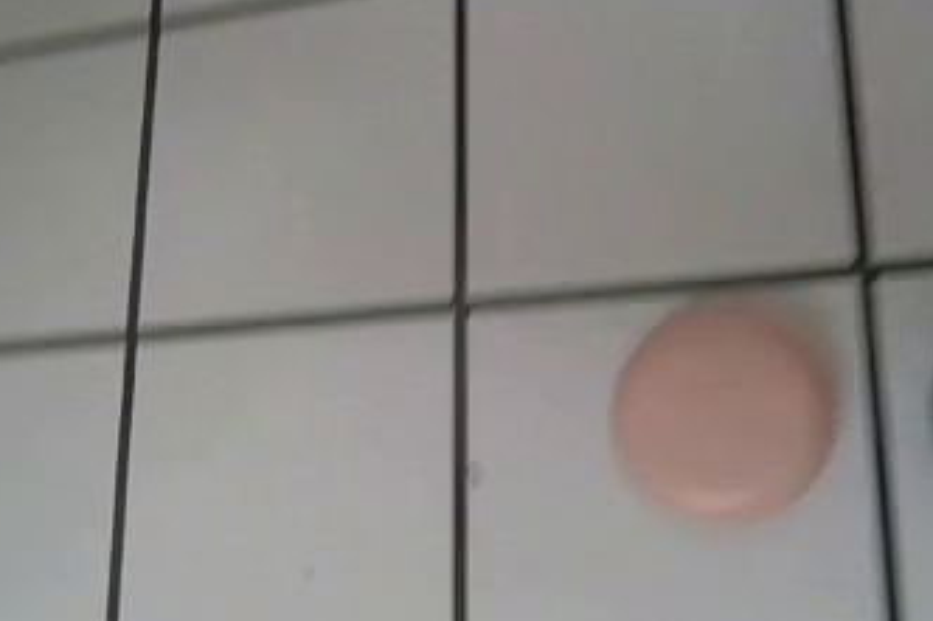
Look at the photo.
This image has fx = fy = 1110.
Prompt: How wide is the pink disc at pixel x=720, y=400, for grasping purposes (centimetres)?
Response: I'd estimate 4.8 centimetres.

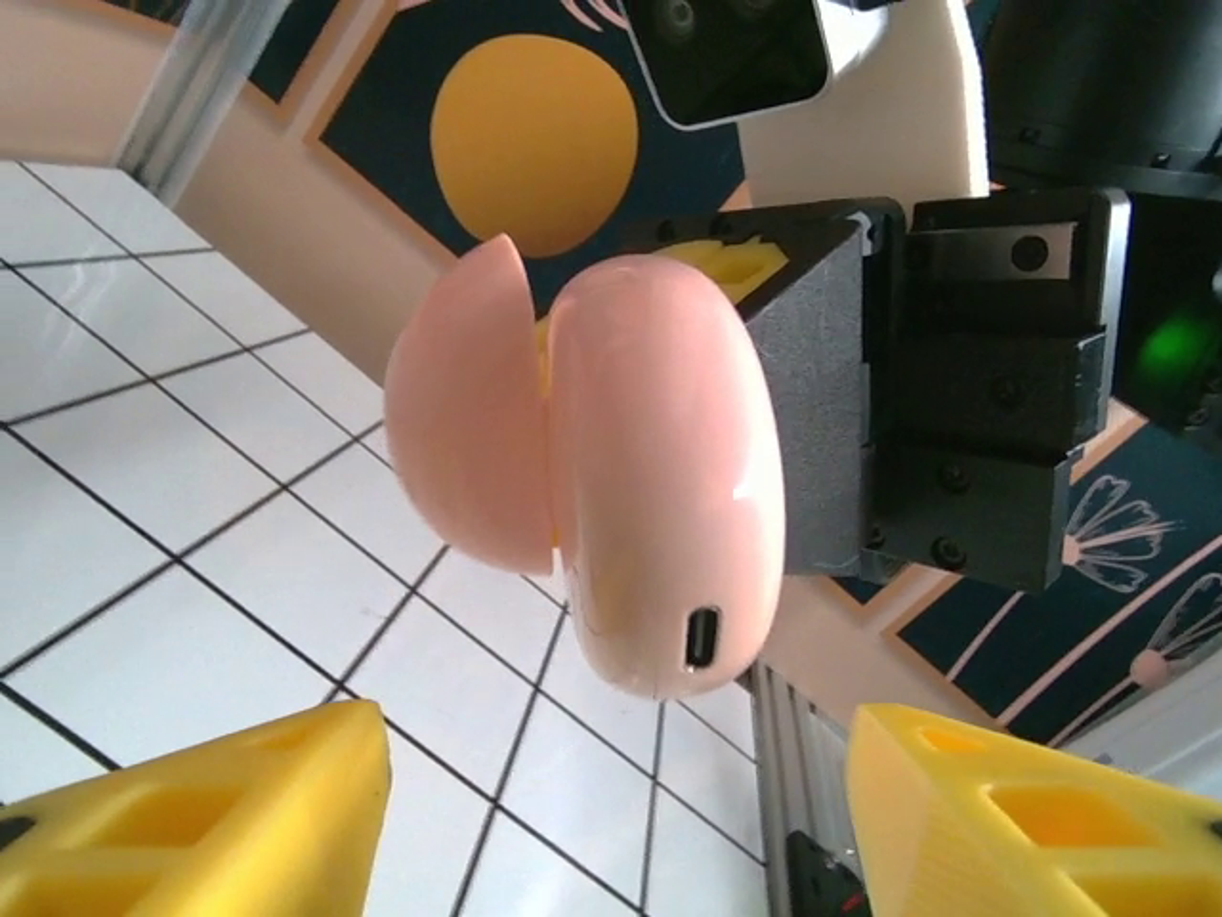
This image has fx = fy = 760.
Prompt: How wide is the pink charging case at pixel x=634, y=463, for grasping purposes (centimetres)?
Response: I'd estimate 5.1 centimetres.

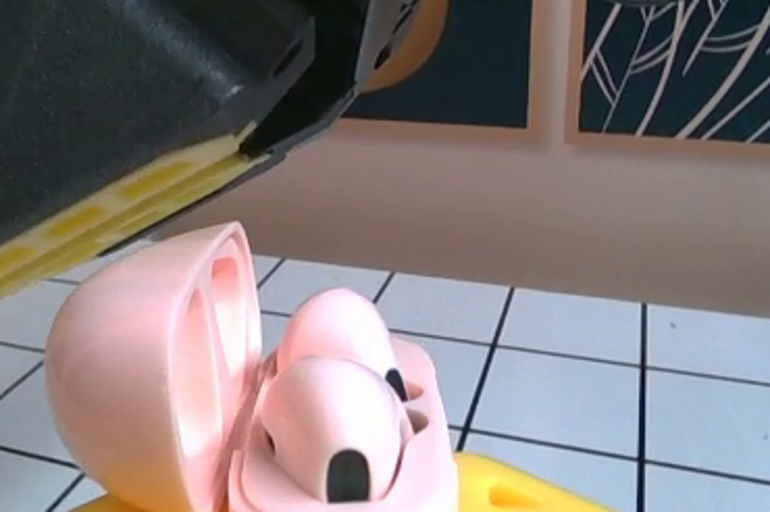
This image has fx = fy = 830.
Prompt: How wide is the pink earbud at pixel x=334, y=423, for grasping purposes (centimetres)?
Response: I'd estimate 1.3 centimetres.

